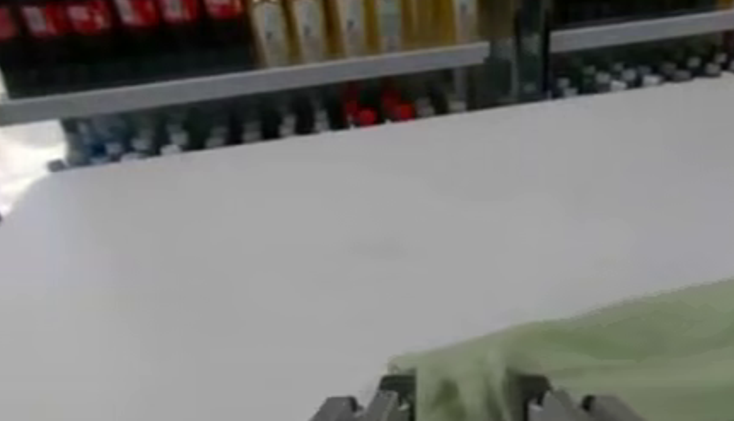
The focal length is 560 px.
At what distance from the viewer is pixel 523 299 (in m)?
0.335

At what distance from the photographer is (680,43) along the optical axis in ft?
4.512

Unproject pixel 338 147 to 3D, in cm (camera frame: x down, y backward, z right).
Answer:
(-6.1, -55.7, -2.5)

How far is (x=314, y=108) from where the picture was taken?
126.7cm

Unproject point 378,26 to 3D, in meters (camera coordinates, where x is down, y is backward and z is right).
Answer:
(-0.340, -1.065, 0.024)

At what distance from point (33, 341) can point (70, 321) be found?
0.023m

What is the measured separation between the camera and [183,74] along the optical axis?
3.460 ft

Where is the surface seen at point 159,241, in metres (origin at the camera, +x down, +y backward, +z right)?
(0.024, -0.444, -0.155)

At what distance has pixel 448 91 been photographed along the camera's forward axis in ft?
4.250

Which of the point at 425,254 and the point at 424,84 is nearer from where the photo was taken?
the point at 425,254

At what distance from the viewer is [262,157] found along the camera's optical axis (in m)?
0.555

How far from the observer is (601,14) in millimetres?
1125

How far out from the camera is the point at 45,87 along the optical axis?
1.038 m

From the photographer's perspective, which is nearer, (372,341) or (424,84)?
(372,341)

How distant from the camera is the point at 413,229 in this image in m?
0.419

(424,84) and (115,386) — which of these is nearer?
(115,386)

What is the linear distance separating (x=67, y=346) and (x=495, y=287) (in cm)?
26.0

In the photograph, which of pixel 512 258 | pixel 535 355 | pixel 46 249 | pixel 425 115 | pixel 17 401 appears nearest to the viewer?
pixel 535 355

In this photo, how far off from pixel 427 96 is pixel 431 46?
0.213 m

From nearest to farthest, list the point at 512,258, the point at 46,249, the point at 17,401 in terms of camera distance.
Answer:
the point at 17,401
the point at 512,258
the point at 46,249

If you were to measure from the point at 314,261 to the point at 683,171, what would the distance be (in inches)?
12.39

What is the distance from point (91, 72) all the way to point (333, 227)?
79.8cm

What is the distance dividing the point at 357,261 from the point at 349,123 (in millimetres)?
836
